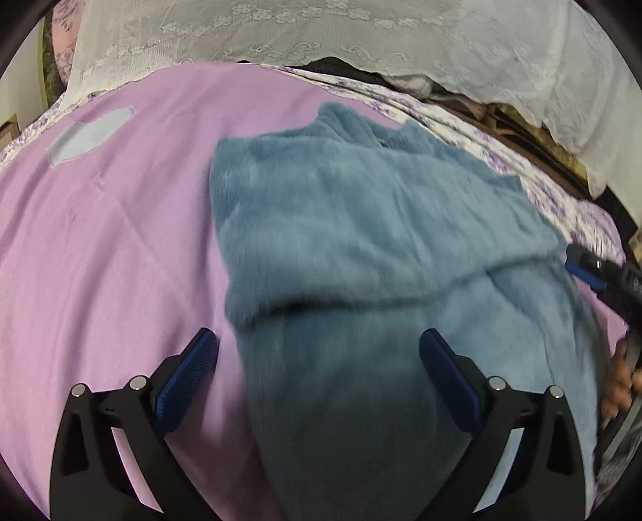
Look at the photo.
Q: Which sits closer to the camera, pixel column 157, row 398 or pixel column 319, row 241, in this frame? Answer in a sentence.
A: Pixel column 157, row 398 is closest.
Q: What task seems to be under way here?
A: Someone seems to be folding clothes using hand-held grippers.
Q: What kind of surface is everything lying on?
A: It looks like a bed or similar soft surface covered with patterned fabric.
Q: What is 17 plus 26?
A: It is 43.
Q: Please report the distance between the lens and pixel column 414, row 455. Answer in a sentence.
A: That's 76 mm.
Q: depth of pixel column 443, row 361
Tell me briefly.
A: Depth: 84 mm.
Q: Please tell me whether the blue fleece garment at column 360, row 224 or pixel column 375, row 288 is farther from the camera. Answer in a sentence.
A: It's the blue fleece garment at column 360, row 224.
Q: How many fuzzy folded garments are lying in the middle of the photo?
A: There is one fuzzy folded garment in the middle.
